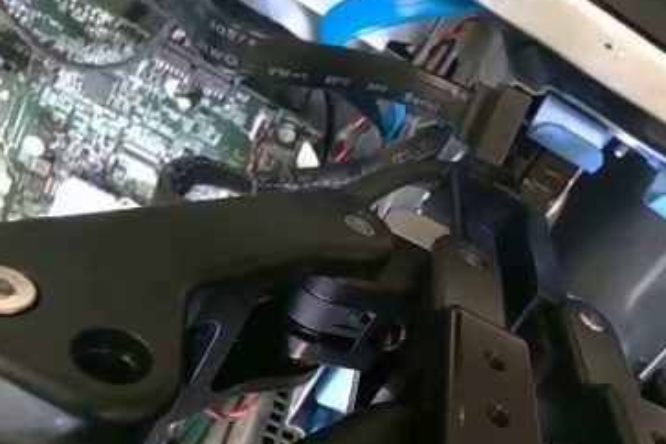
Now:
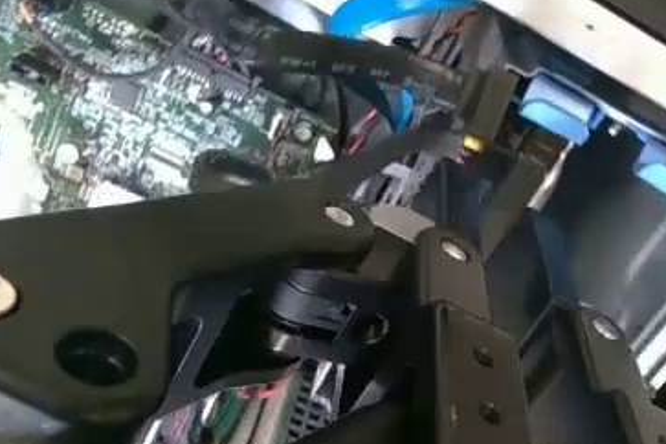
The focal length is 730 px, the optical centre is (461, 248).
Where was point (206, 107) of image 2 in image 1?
[184, 103]
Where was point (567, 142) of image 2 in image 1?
[577, 169]
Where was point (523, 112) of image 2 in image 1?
[532, 135]
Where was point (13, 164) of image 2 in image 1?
out of view
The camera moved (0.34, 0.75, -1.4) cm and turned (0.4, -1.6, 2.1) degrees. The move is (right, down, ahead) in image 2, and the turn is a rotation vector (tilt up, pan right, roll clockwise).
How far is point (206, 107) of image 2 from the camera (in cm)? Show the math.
Same point in image 1: (184, 103)
Lens distortion: small
Corrected for the turn = (184, 103) rotated by (-0.4, 1.6, -2.1) degrees = (202, 119)
Disparity in y = 119 - 107 = 12 px
Pixels from centre = 119 - 248 = -129 px
Depth = (focal length * move down - pixels from centre * move ahead) / disparity = (730 * 0.75 - (-129) * (-1.4)) / 12 = (547.5 - 180.6) / 12 = 366.9 / 12 = 30.6 cm
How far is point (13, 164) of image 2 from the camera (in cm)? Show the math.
Same point in image 1: out of view, so can't triangulate
Depth ~ 31.7 cm
